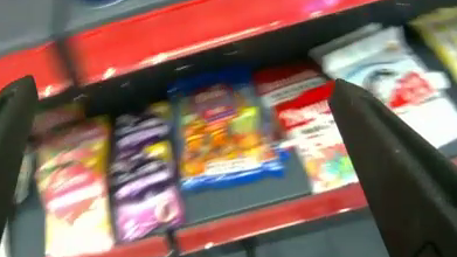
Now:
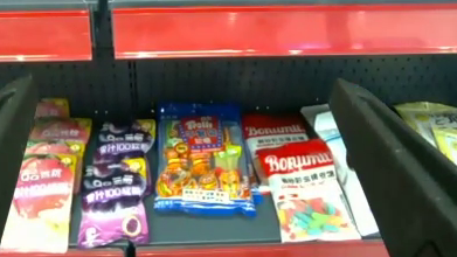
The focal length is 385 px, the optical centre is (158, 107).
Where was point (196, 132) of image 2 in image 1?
[208, 104]
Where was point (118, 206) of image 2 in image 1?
[149, 195]
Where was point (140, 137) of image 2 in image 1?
[155, 121]
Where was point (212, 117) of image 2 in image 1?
[221, 83]
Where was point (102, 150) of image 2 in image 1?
[121, 143]
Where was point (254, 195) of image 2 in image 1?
[279, 152]
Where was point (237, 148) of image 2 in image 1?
[252, 110]
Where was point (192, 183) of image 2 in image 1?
[213, 157]
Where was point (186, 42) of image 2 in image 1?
[150, 50]
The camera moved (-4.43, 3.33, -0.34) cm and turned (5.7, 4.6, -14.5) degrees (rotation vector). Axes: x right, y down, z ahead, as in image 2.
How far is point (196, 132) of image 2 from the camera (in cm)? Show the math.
Same point in image 1: (208, 104)
Lens distortion: small
Corrected for the turn = (208, 104) rotated by (-5.7, -4.6, 14.5) degrees = (172, 151)
Shift in x = 172 - 196 = -24 px
Pixels from centre = 172 - 158 = 14 px
Depth = (focal length * move right - pixels from centre * move ahead) / shift = (385 * (-4.43) - 14 * (-0.34)) / (-24) = (-1705.55 - (-4.76)) / (-24) = -1700.79 / (-24) = 70.9 cm
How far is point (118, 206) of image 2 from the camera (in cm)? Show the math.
Same point in image 1: (149, 195)
Lens distortion: small
Corrected for the turn = (149, 195) rotated by (-5.7, -4.6, 14.5) degrees = (90, 228)
Shift in x = 90 - 118 = -28 px
Pixels from centre = 90 - 158 = -68 px
Depth = (focal length * move right - pixels from centre * move ahead) / shift = (385 * (-4.43) - (-68) * (-0.34)) / (-28) = (-1705.55 - 23.12) / (-28) = -1728.67 / (-28) = 61.7 cm
